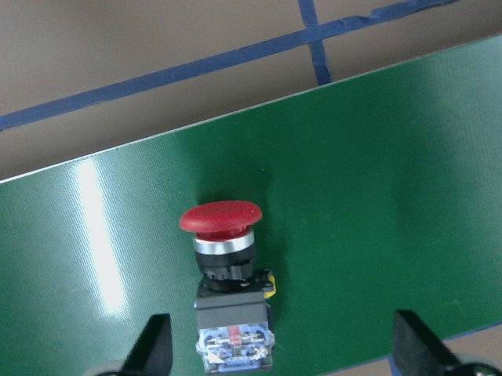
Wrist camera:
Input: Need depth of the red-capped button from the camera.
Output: 16.2 centimetres.
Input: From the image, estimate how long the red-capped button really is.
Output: 3.8 centimetres.
